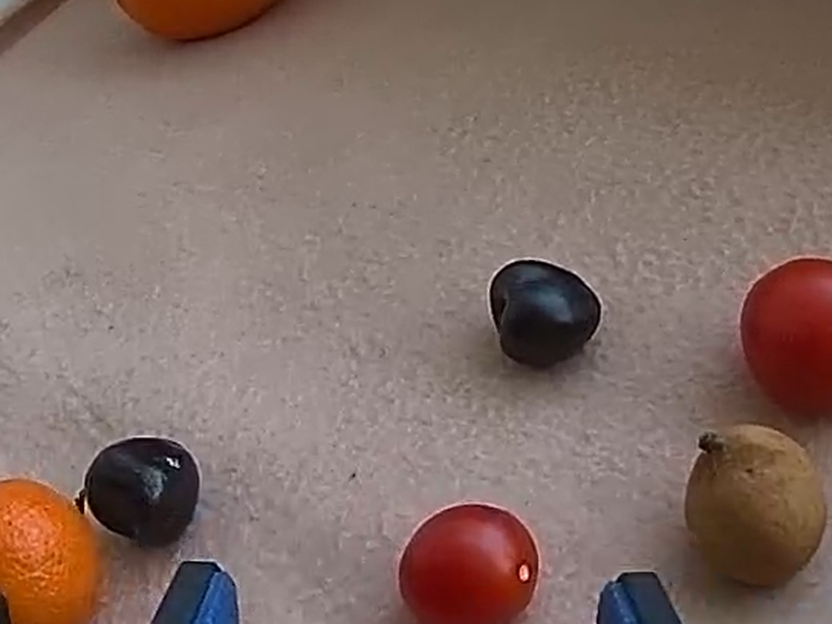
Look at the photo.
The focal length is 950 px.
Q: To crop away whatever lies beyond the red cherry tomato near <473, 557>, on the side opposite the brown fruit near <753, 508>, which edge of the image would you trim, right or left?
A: Left
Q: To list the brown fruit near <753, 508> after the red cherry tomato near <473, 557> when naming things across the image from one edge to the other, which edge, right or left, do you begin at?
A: Left
